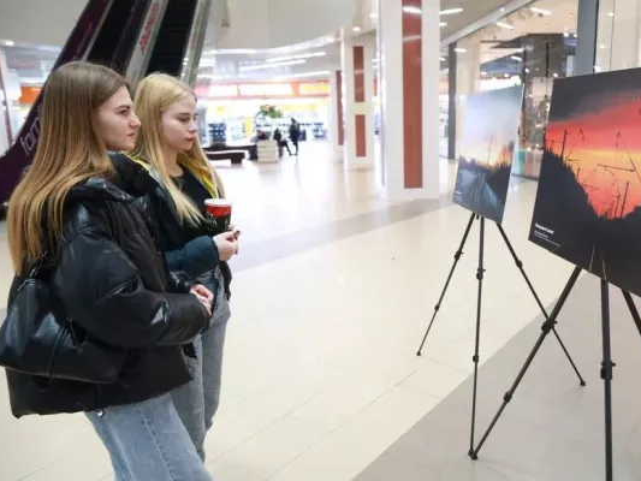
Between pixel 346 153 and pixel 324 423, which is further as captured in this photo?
pixel 346 153

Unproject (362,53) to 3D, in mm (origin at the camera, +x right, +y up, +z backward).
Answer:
(1165, 5138, -15174)

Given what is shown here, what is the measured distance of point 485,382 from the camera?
286 centimetres

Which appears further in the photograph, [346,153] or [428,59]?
[346,153]

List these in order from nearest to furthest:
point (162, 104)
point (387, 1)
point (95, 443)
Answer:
point (162, 104) < point (95, 443) < point (387, 1)

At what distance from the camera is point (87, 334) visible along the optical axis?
3.92 feet

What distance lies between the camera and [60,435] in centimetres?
266

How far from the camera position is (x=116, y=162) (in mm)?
1472

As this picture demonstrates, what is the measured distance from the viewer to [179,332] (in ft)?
4.11

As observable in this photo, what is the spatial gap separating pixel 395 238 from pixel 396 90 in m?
3.60

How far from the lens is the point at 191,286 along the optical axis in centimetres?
148

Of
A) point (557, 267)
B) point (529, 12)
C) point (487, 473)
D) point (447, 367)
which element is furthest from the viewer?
point (529, 12)

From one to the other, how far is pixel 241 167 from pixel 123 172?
1617cm

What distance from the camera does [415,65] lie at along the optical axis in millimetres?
8881

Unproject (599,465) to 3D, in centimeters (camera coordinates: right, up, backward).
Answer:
(112, -90, -215)

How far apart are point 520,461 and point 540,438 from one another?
211 millimetres

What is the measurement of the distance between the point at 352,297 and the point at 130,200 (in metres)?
3.18

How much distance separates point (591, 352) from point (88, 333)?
9.49 ft

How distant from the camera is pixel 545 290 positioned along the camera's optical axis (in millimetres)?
4336

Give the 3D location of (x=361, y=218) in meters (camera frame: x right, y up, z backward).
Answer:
(0.57, 0.31, -7.67)

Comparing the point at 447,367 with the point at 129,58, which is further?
the point at 129,58

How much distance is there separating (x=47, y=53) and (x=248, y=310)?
13671mm

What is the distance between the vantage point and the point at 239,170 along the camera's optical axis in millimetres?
16538
